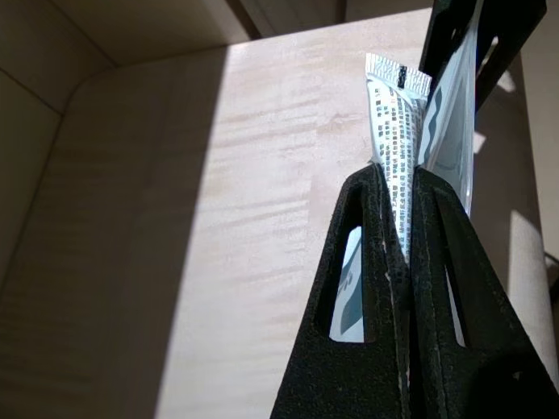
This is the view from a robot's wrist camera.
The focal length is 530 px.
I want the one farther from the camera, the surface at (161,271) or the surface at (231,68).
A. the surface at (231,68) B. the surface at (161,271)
A. the surface at (231,68)

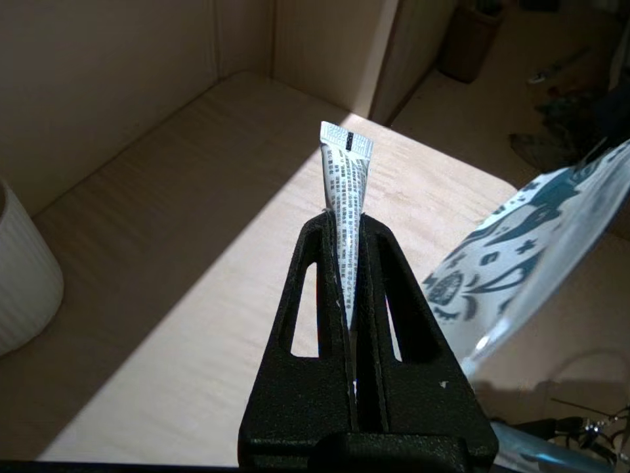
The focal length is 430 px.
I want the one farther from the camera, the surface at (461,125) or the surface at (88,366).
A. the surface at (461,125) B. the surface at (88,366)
A. the surface at (461,125)

